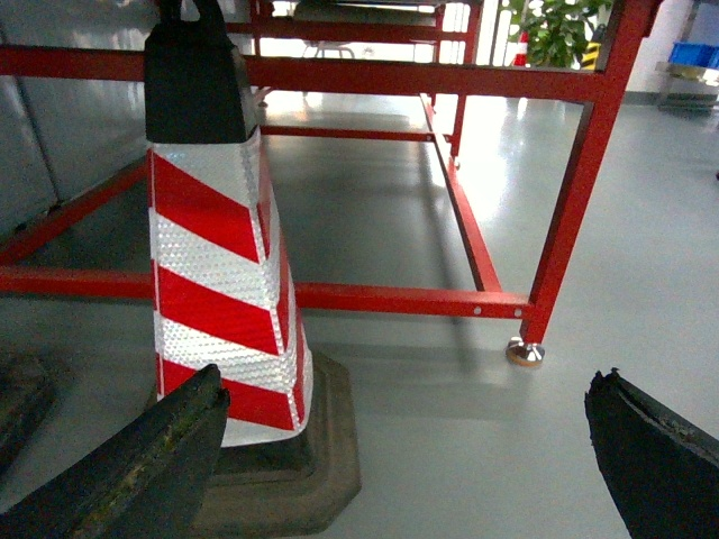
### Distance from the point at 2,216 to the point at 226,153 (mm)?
1035 mm or so.

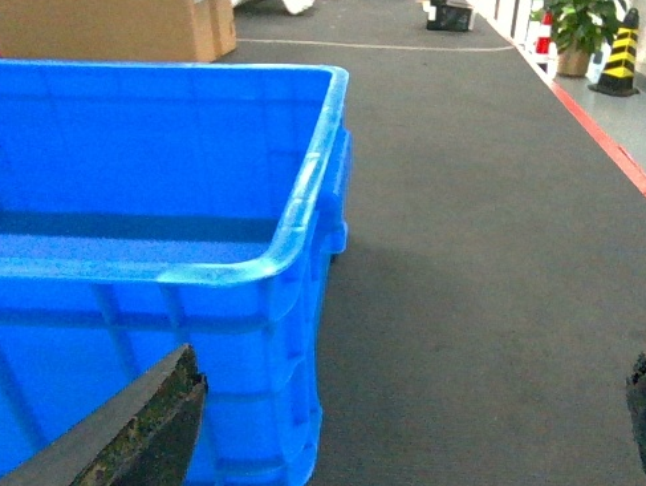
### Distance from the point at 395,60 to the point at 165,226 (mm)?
911 mm or so.

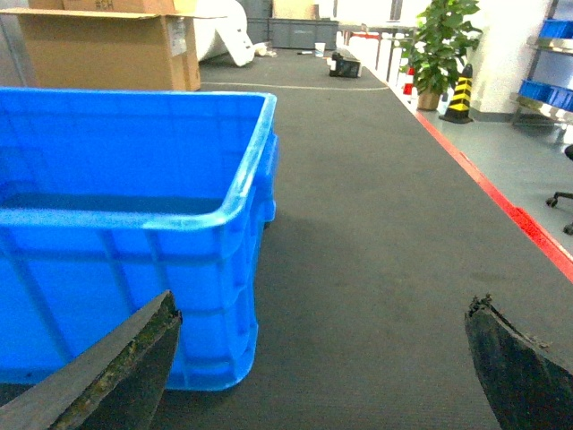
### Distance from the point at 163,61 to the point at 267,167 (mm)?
927 mm or so.

